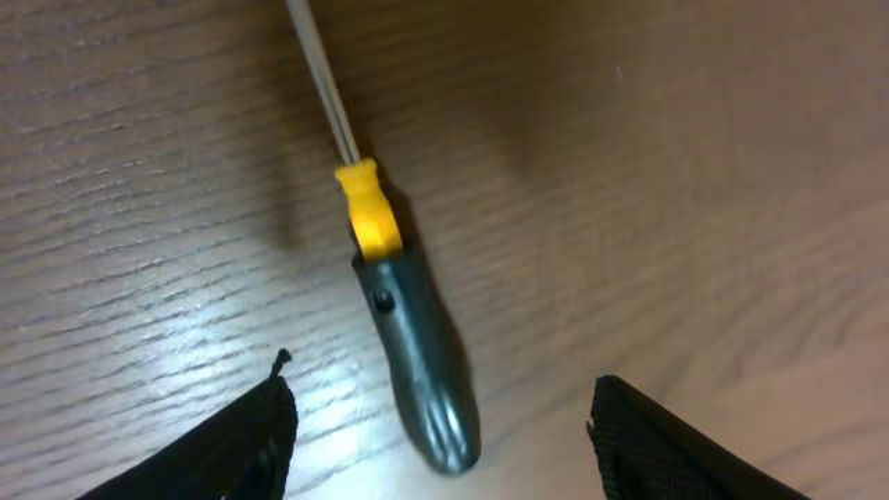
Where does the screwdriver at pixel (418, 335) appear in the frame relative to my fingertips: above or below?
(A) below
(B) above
B
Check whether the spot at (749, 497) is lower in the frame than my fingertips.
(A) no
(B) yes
B
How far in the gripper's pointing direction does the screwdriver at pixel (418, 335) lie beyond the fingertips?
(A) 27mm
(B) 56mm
A
